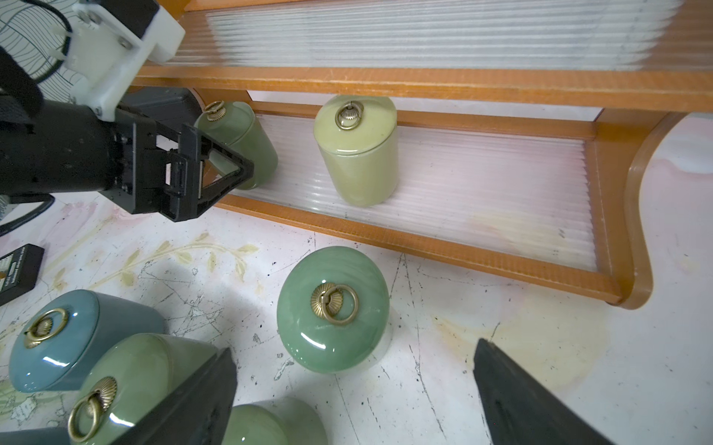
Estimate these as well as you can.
(1) Work out whether point (600,98) or point (255,418) is the more distant one.
Solution: point (255,418)
(2) How far from the camera would you say point (620,65) is? Report lengths in centimetres. Roughly is fine.
Solution: ~13 centimeters
(3) which one closer to camera, point (92,175) or point (434,421)?
Solution: point (92,175)
